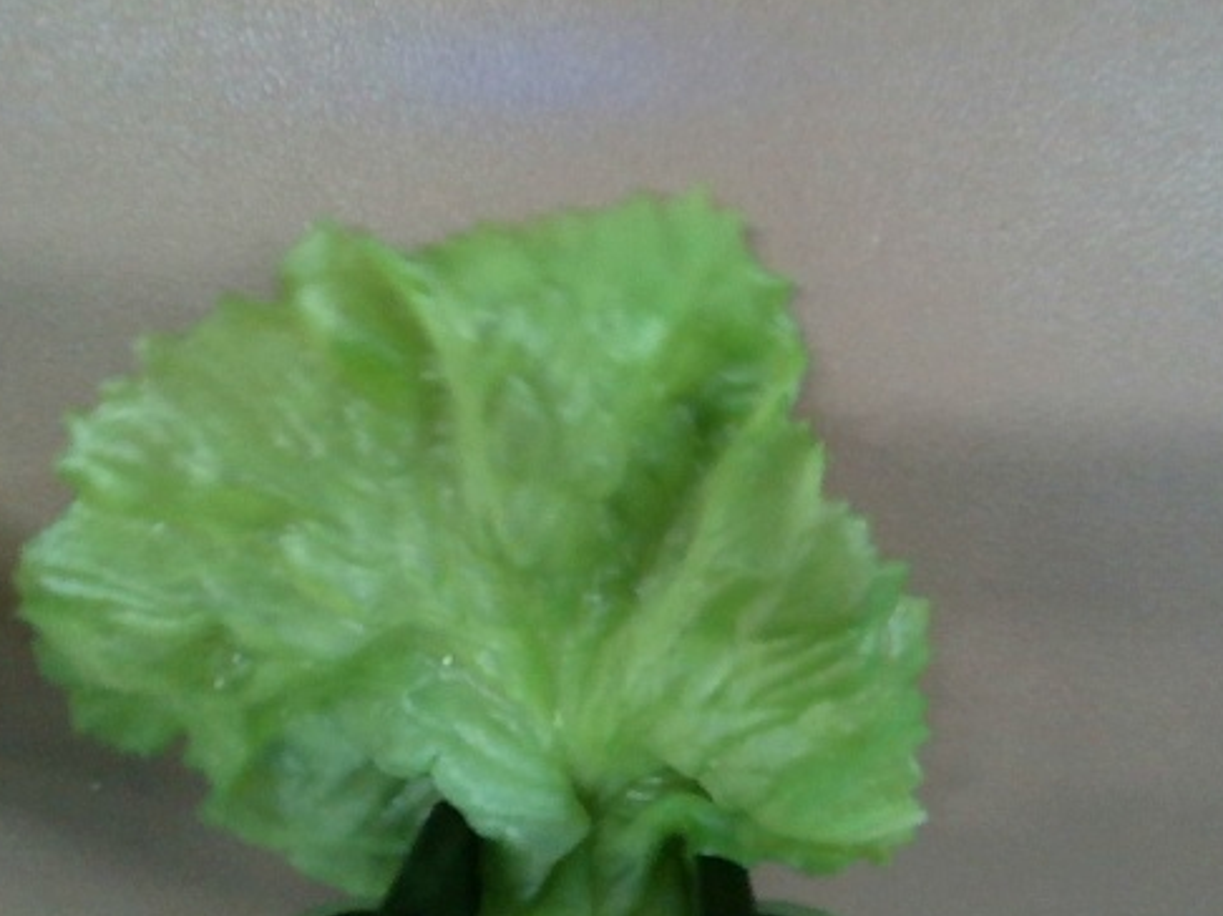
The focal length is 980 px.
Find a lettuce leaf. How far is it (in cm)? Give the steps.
Location: (459, 522)
Opposite edges: (225, 300), (832, 867)
Span in pixels = √((832 − 225)² + (867 − 300)²) = 831 px
Physical span ≈ 11.6 cm
Depth = focal length × physical span / span in pixels = 980 × 11.6 / 831 = 13.7 cm
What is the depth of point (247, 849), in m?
0.16
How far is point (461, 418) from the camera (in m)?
0.12
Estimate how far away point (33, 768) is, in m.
0.15
